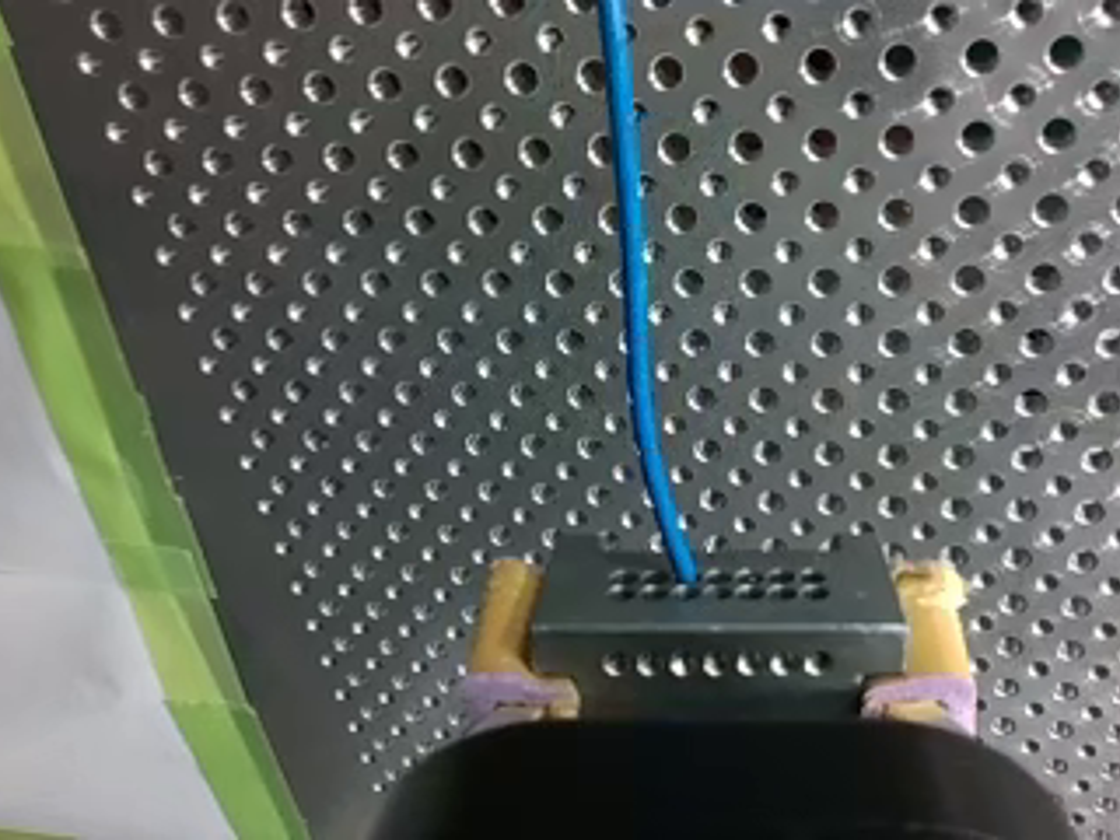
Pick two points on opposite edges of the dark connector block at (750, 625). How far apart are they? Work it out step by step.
Physical size ≈ 4.0 cm
Edge pixels: (534, 621), (901, 629)
Size in pixels = √((901 − 534)² + (629 − 621)²) = 367 px
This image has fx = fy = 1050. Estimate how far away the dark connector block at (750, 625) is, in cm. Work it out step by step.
Depth = focal length × physical size / size in pixels = 1050 × 4.0 / 367 = 11.4 cm
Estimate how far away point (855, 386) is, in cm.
32.1
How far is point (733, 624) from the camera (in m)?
0.113
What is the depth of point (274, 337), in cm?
35.1
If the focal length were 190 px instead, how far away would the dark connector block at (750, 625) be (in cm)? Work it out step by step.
Depth = focal length × physical size / size in pixels = 190 × 4.0 / 367 = 2.1 cm
